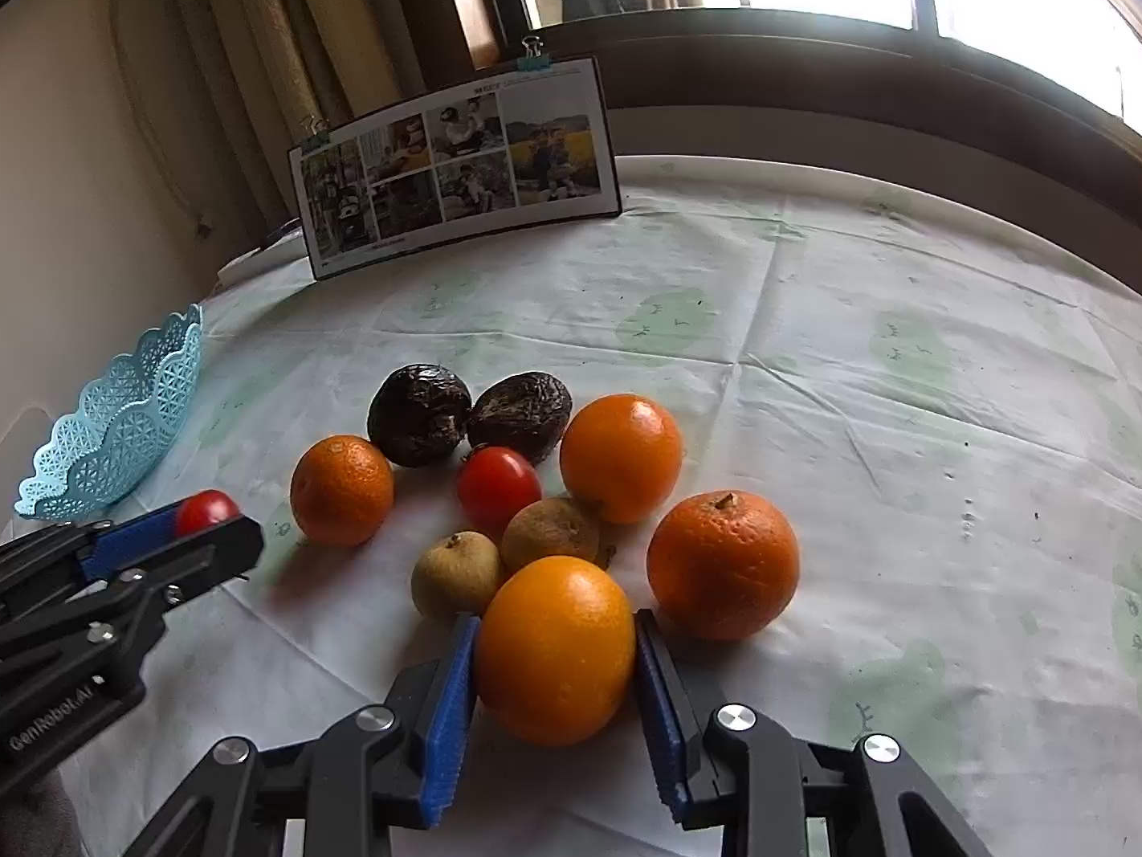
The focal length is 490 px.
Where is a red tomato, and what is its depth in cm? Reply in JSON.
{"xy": [495, 481], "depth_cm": 14.8}
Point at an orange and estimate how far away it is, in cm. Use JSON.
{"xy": [557, 634], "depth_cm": 9.8}
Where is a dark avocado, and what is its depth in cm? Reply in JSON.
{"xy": [419, 409], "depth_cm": 16.6}
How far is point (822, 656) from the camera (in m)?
0.111
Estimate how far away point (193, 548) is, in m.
0.115
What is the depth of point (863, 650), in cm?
10.9
